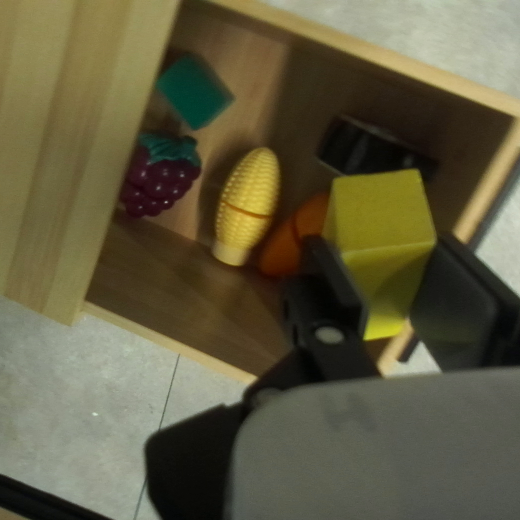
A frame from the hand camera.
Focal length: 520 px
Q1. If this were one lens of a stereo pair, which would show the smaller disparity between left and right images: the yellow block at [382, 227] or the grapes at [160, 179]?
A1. the grapes

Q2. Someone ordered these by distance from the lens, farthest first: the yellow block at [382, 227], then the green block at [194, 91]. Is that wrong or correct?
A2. wrong

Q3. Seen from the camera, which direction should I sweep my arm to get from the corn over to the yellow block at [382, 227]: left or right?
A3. right

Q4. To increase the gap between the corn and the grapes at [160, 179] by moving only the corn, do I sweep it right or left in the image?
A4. right

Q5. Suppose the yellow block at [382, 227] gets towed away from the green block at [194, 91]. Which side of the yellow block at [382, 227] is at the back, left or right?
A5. left

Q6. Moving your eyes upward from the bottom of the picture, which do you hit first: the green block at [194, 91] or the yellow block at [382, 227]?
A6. the yellow block

